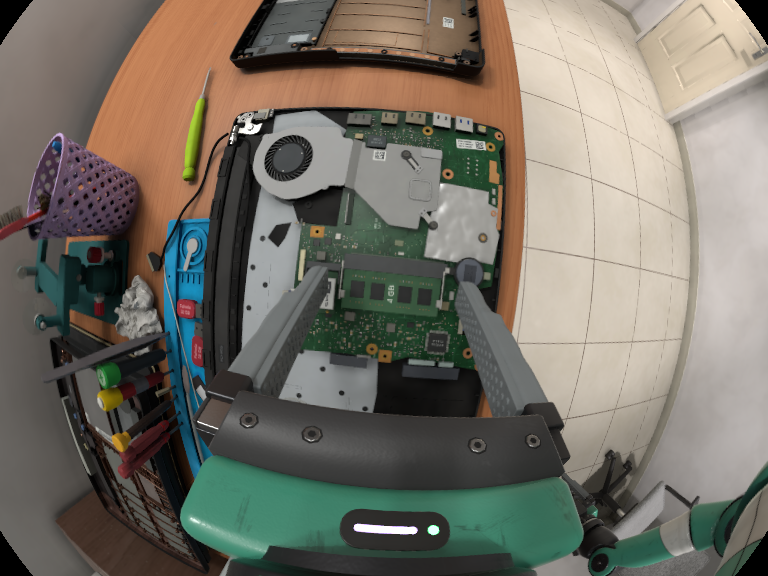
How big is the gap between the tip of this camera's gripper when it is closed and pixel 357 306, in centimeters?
3.5

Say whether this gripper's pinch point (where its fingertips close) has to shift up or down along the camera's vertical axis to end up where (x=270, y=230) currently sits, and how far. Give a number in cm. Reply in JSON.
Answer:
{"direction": "up", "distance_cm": 4.2}

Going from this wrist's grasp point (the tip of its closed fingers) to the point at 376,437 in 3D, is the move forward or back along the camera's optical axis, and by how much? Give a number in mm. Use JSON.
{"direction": "back", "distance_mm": 115}

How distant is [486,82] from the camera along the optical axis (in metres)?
0.19

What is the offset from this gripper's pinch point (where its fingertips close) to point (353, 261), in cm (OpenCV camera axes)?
(-2.7, -1.7, 1.9)

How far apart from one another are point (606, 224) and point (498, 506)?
1381 millimetres

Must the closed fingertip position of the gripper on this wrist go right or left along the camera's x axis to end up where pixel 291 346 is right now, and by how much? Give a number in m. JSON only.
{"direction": "left", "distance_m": 0.042}

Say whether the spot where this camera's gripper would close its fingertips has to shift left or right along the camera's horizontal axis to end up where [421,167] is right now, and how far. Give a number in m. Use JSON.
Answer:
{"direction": "right", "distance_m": 0.021}

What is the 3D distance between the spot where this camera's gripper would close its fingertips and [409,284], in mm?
24

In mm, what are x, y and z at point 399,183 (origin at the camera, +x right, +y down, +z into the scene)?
(11, -74, 184)

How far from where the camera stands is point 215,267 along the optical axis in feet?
0.62

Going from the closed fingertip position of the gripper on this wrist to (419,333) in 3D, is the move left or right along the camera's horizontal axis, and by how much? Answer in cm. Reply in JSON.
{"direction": "right", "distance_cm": 2.0}

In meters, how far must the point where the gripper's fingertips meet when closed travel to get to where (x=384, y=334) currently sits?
0.04

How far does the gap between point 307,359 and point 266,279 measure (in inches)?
2.68

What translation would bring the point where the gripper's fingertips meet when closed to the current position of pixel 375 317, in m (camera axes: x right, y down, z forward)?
(-0.012, 0.022, 0.024)

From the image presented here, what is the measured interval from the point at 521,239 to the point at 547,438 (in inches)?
7.14

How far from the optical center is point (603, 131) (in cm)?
91.1

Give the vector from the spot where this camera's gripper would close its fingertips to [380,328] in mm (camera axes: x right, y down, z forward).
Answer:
(-8, 30, 25)

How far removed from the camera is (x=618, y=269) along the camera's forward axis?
0.95 metres

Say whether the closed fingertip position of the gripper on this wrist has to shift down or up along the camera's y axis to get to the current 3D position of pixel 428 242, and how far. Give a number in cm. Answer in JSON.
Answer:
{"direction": "up", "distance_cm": 3.1}
